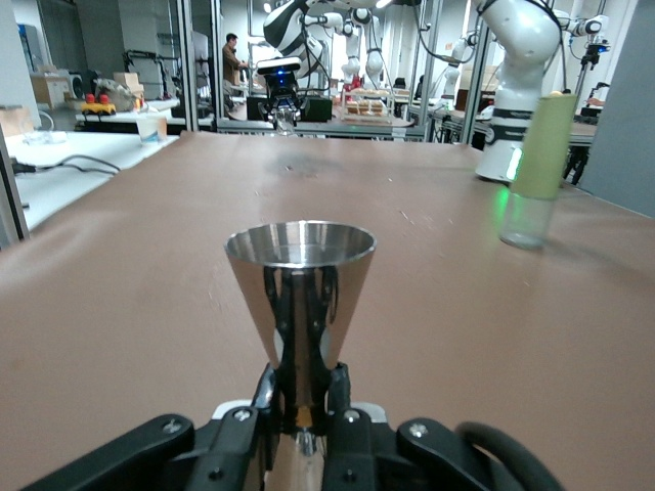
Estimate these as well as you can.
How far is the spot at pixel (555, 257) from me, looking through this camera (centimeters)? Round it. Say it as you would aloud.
Sixty-two centimetres.
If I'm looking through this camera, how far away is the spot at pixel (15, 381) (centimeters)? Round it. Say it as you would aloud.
Thirty-two centimetres.
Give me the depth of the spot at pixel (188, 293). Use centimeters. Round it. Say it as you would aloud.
Forty-six centimetres.
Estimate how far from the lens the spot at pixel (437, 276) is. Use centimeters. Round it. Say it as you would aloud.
Fifty-three centimetres.
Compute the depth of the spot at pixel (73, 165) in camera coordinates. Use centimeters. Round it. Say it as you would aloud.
One hundred one centimetres.
